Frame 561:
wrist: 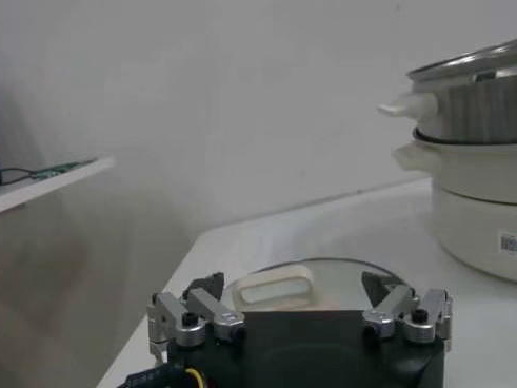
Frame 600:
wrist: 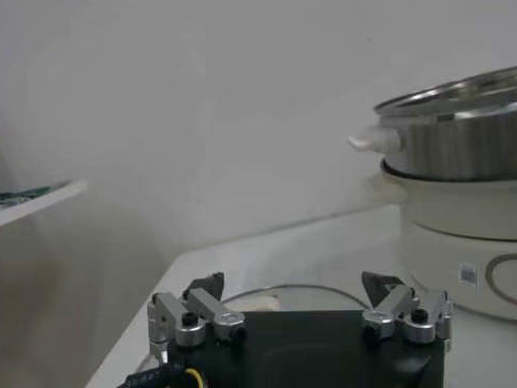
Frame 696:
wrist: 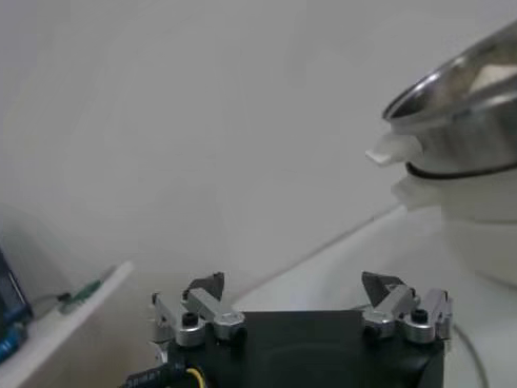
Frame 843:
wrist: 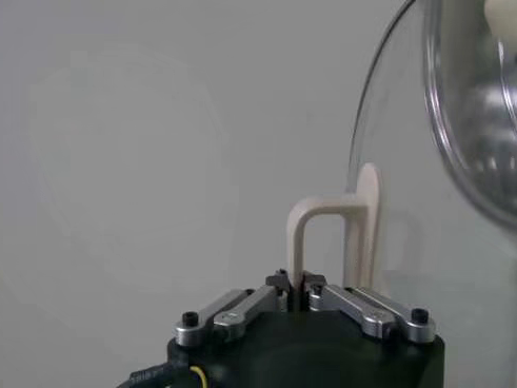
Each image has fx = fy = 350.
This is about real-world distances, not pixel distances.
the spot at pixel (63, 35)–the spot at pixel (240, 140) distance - 30 cm.
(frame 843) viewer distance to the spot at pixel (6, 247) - 60 cm.
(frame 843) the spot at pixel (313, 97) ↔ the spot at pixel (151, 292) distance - 41 cm.
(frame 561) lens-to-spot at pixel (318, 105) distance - 67 cm.
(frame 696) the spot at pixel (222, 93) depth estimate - 68 cm.
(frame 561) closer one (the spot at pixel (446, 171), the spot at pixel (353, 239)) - The spot at pixel (446, 171).
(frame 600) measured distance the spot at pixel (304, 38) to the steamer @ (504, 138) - 47 cm.
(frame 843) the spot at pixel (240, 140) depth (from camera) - 52 cm.
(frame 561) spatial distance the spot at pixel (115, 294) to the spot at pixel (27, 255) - 24 cm.
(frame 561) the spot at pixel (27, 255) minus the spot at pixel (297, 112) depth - 19 cm.
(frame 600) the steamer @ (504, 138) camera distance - 26 cm.
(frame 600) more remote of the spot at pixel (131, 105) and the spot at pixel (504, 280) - The spot at pixel (131, 105).
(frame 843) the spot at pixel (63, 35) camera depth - 51 cm.
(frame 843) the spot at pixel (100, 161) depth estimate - 55 cm.
